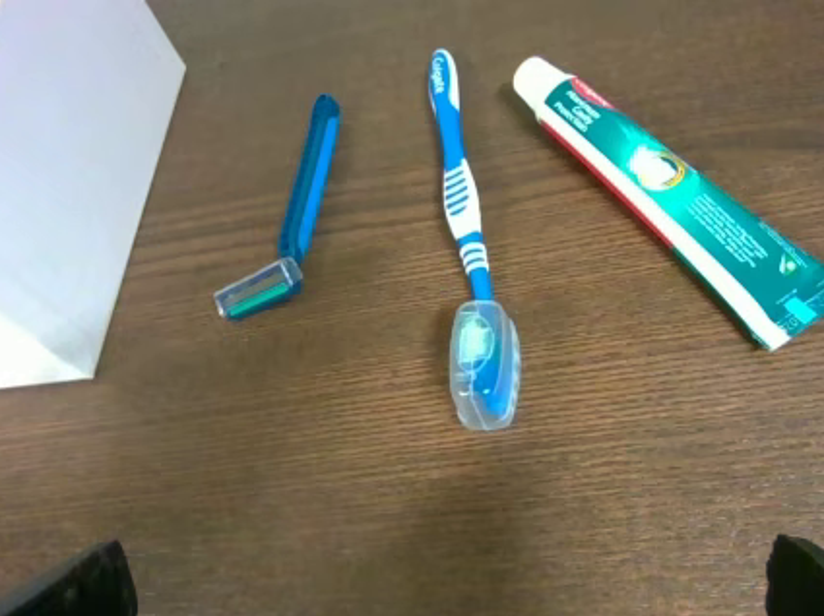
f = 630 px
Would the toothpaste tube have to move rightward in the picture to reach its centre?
No
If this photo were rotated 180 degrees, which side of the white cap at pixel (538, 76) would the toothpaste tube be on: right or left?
Left
